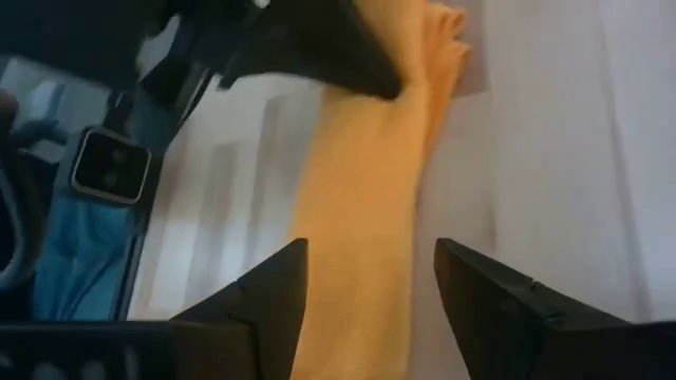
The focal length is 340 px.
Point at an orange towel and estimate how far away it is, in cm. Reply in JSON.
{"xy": [376, 135], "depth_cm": 15.5}
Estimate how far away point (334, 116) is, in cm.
16.5
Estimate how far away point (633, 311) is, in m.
0.108
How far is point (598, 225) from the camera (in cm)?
11.9
